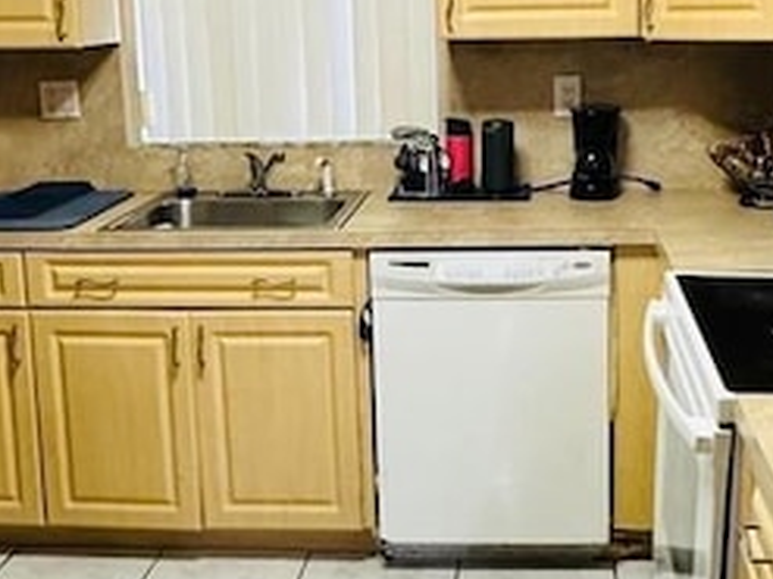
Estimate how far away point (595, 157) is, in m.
3.293
